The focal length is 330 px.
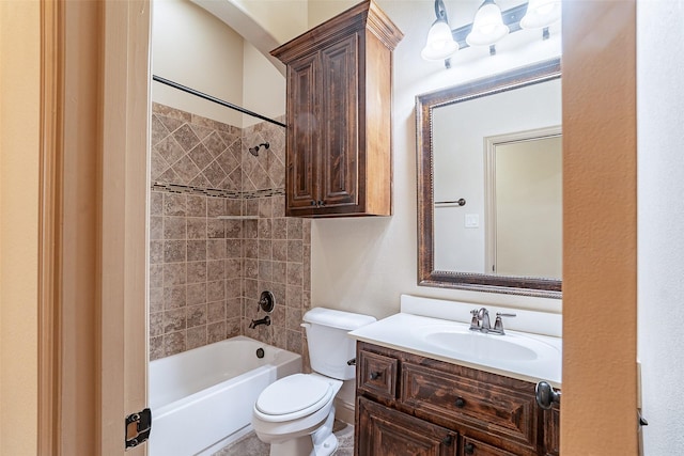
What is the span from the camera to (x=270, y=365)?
7.70 feet

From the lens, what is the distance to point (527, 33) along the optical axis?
152cm

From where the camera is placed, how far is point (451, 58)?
68.7 inches

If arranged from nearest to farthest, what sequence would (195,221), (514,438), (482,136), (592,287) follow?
(592,287) < (514,438) < (482,136) < (195,221)

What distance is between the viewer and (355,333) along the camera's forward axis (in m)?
1.53

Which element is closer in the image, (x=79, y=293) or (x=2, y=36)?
(x=79, y=293)

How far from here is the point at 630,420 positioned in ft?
1.09

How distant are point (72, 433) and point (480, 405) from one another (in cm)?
116

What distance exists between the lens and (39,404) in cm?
52

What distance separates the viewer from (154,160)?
2371 millimetres

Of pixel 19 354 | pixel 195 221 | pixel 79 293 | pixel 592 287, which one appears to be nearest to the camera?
pixel 592 287

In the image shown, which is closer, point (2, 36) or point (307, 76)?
point (2, 36)

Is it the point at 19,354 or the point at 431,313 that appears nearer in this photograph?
the point at 19,354

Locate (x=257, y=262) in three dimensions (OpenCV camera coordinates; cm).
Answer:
(-72, 29, 284)

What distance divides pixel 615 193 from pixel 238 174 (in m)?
2.91

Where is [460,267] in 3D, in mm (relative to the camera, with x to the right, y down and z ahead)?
(615, 206, 1741)

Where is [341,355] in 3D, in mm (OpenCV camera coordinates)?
(-3, 748, 1965)

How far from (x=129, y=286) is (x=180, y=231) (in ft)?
7.08

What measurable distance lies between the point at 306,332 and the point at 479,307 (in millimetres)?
1143

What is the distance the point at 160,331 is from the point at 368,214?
1.80 m

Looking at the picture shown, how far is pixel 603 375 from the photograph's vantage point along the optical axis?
0.34 meters

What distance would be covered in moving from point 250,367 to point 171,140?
6.21ft

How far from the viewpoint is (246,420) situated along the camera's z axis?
214cm
